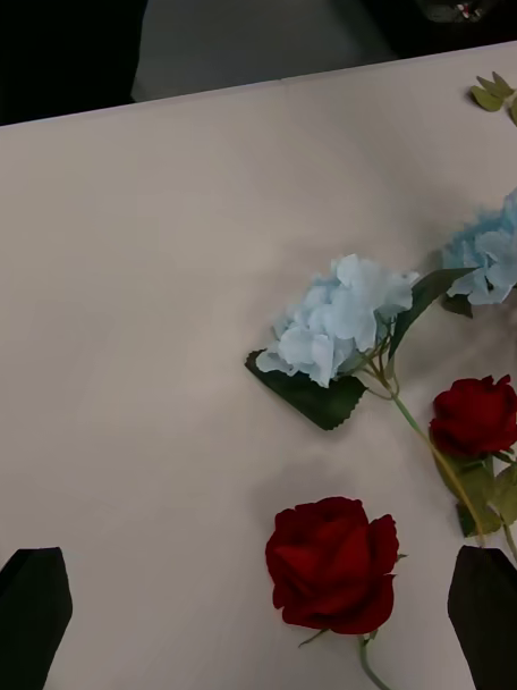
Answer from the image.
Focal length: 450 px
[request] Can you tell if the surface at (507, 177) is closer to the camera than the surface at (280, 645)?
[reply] no
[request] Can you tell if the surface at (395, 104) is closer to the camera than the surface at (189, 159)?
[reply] no
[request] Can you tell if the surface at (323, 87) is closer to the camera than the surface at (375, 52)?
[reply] yes
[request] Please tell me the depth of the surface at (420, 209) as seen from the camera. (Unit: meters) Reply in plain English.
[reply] I'd say 0.504 m.
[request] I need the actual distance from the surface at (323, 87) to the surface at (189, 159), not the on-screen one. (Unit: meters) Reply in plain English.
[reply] I'd say 0.218 m.
